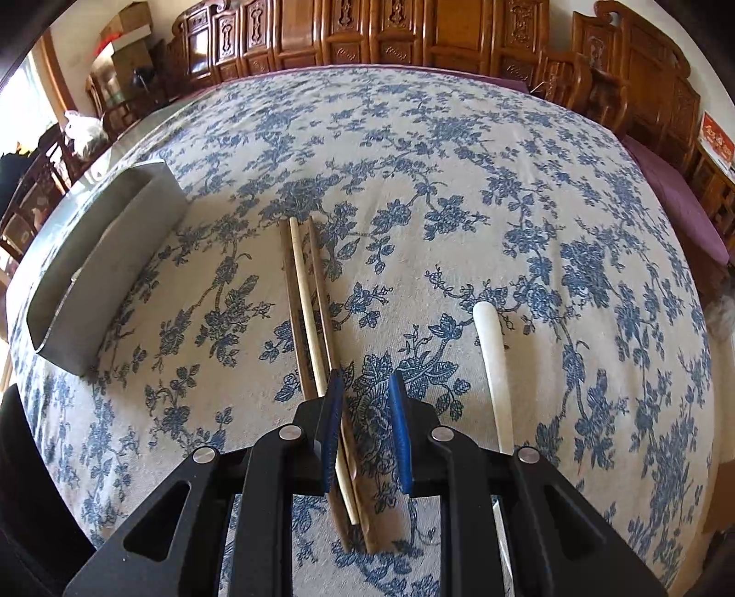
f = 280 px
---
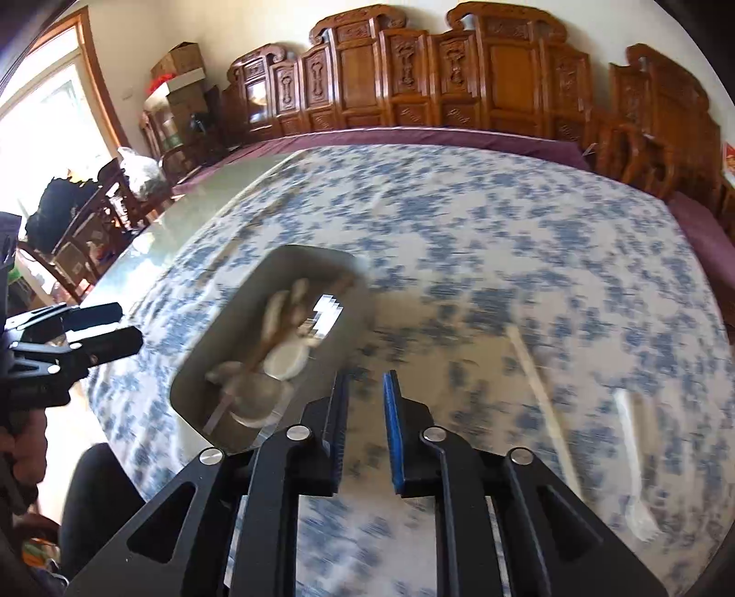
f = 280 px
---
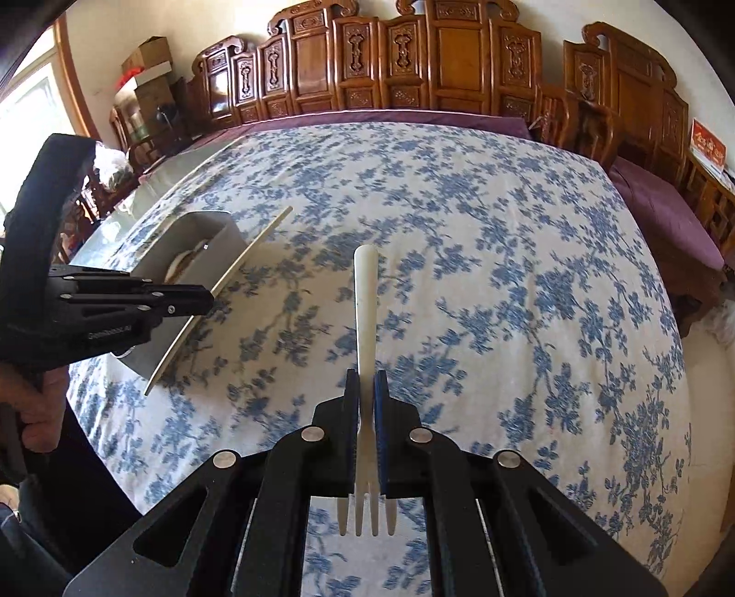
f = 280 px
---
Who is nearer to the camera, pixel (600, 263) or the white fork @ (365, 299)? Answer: the white fork @ (365, 299)
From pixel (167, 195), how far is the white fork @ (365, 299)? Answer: 685 mm
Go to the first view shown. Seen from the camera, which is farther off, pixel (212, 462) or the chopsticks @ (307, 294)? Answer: the chopsticks @ (307, 294)
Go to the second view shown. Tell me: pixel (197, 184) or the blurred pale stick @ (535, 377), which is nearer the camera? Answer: the blurred pale stick @ (535, 377)
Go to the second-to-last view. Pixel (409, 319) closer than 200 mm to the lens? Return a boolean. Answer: false
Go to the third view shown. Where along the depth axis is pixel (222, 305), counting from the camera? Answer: 280 mm
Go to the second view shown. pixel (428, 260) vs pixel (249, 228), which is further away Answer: pixel (249, 228)
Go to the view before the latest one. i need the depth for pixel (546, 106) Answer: 744 mm
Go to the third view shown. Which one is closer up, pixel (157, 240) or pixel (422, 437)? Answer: pixel (422, 437)
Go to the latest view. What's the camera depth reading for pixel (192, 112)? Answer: 1350 mm
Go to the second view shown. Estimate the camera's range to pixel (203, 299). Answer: 360 mm
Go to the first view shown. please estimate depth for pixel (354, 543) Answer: 99 mm
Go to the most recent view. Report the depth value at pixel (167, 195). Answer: 535 mm
